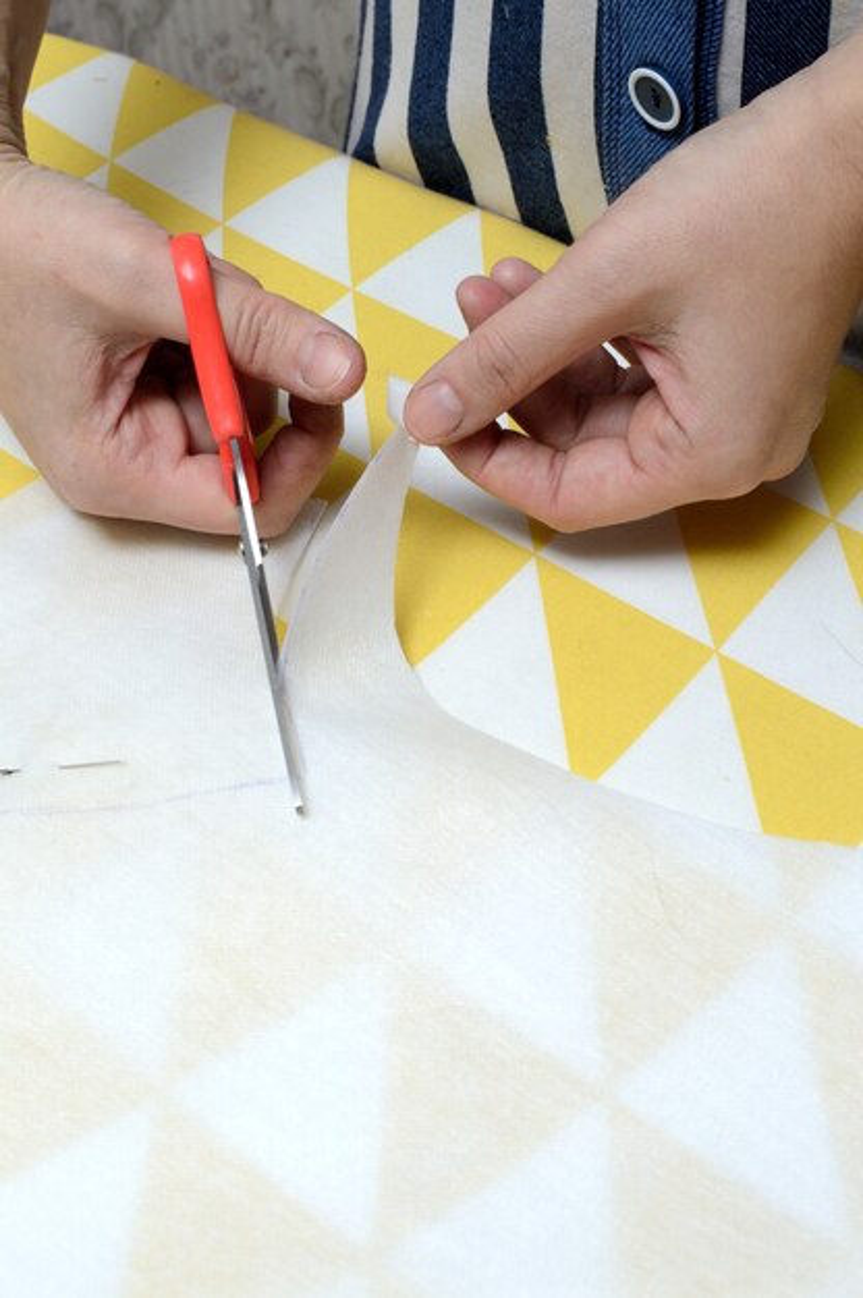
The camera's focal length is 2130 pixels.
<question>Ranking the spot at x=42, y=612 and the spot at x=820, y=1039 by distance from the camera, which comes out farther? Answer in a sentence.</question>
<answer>Of the spot at x=42, y=612 and the spot at x=820, y=1039, the more distant from the viewpoint is the spot at x=42, y=612.</answer>
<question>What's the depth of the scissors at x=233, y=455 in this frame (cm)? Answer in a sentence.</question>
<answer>The camera is separated from the scissors at x=233, y=455 by 55.4 cm.</answer>
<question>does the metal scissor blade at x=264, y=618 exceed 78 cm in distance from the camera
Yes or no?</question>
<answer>No.</answer>
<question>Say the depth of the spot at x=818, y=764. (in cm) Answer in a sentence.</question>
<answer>In camera coordinates, the spot at x=818, y=764 has a depth of 54.2 cm.</answer>
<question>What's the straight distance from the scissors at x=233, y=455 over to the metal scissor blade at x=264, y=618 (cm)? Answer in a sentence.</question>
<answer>Taking depth into account, the scissors at x=233, y=455 and the metal scissor blade at x=264, y=618 are 4.4 cm apart.</answer>
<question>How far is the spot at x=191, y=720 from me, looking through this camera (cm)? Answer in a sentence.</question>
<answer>The distance from the camera to the spot at x=191, y=720 is 54.3 cm.</answer>
